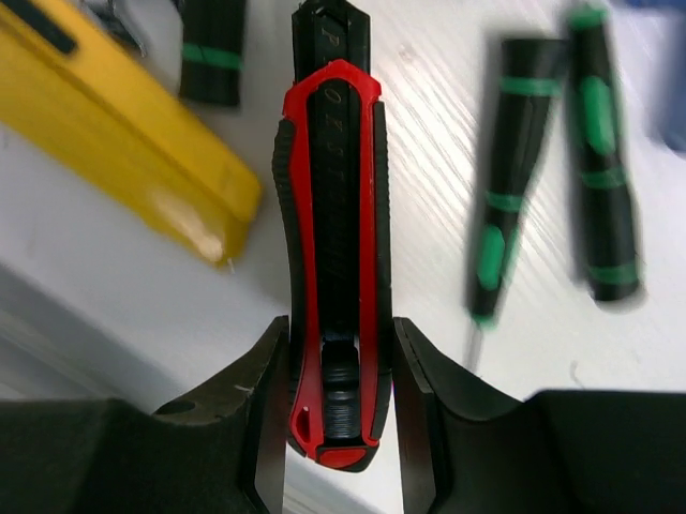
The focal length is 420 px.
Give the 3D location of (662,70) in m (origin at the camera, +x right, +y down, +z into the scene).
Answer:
(0.098, -0.059, 0.129)

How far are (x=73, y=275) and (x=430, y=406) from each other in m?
0.13

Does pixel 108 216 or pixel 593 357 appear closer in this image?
pixel 108 216

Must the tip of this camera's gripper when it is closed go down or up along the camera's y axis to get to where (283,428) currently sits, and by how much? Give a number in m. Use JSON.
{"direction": "down", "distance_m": 0.022}

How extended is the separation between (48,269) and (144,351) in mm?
44

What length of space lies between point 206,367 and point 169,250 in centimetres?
5.1

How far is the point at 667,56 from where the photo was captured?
0.13 meters

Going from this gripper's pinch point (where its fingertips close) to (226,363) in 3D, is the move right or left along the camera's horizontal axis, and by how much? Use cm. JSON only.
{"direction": "left", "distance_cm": 4.6}

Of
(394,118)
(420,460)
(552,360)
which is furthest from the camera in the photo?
(552,360)

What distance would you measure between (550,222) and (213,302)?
125 millimetres

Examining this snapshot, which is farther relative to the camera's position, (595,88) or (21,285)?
(21,285)

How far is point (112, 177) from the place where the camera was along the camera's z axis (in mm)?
124

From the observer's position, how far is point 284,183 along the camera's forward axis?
115mm

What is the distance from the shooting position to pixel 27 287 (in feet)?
0.48

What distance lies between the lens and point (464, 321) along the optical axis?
0.540ft

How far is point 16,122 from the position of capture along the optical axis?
0.12 metres

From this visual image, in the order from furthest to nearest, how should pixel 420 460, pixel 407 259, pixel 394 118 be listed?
pixel 407 259, pixel 394 118, pixel 420 460

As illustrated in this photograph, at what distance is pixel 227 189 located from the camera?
131mm

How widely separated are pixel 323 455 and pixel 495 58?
137 millimetres

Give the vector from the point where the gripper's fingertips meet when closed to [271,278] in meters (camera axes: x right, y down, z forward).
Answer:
(-0.026, -0.016, 0.003)

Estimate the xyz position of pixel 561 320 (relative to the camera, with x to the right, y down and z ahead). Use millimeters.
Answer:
(85, 24, 167)

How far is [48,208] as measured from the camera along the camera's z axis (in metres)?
0.14

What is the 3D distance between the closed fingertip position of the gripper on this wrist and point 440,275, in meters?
0.04

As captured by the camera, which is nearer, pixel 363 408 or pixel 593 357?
pixel 363 408

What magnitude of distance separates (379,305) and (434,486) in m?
0.06

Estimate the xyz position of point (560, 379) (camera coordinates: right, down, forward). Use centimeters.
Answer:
(9.1, 5.2, 18.0)

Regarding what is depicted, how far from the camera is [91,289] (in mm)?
149
